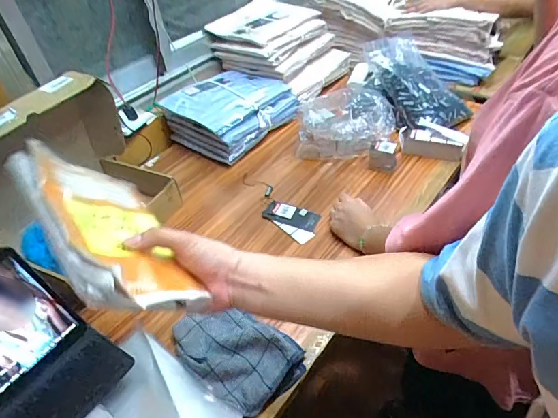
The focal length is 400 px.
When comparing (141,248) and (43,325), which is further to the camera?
(43,325)

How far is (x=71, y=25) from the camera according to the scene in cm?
90.1

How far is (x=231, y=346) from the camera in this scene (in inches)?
22.60

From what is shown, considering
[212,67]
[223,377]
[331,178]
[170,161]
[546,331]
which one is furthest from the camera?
[212,67]

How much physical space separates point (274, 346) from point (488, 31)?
94.6 centimetres

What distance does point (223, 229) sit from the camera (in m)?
0.794

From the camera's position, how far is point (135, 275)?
376 millimetres

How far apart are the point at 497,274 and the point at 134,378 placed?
1.628 feet

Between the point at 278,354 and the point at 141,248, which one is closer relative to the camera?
the point at 141,248

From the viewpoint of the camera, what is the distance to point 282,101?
977 millimetres

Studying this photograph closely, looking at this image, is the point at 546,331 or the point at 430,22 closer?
the point at 546,331

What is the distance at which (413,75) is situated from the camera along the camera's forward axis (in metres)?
0.930

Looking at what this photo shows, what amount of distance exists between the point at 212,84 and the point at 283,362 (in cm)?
69.2

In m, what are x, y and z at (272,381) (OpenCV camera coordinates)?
(-0.009, 0.232, 0.536)

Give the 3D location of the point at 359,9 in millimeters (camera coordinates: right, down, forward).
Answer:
(221, -549, 1085)

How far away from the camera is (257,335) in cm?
56.6

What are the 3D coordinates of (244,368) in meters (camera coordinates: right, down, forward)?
(-0.046, 0.219, 0.548)

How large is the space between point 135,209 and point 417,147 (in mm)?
628

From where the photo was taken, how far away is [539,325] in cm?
22.0

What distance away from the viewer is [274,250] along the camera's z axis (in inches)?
29.23

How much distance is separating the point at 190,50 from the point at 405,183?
69.1cm

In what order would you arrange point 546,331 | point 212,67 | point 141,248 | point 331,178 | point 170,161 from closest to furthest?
1. point 546,331
2. point 141,248
3. point 331,178
4. point 170,161
5. point 212,67

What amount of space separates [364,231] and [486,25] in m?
0.702
